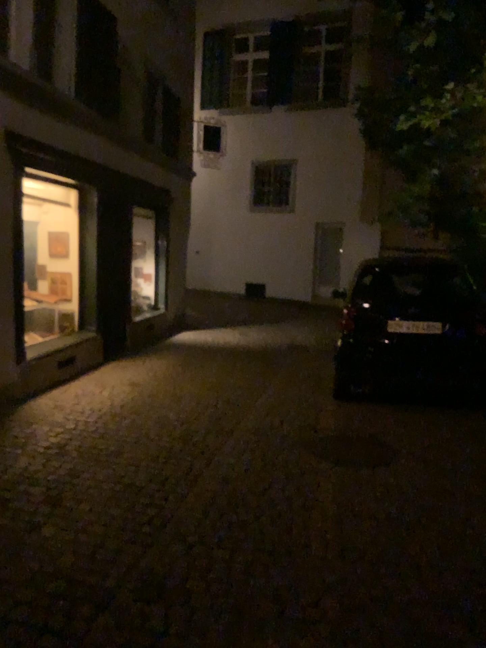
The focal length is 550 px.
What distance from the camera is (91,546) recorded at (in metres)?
2.83

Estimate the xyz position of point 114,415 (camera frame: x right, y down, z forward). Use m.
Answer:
(-1.16, 0.89, 4.93)

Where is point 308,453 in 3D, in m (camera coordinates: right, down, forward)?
(0.52, 1.07, 4.28)

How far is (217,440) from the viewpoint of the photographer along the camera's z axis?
4.51m

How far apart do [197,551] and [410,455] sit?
2.07 m

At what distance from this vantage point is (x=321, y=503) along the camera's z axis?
134 inches

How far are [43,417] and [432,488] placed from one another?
3200 millimetres

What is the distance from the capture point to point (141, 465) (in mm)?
3896

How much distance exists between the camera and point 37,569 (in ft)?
8.57

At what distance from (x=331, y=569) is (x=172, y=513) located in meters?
1.02

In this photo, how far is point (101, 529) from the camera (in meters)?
3.00

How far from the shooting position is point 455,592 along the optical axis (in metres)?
2.50

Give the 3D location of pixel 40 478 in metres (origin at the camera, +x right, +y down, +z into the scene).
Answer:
(-1.31, 1.05, 3.55)

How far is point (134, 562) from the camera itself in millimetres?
2725

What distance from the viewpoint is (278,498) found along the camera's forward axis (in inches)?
136
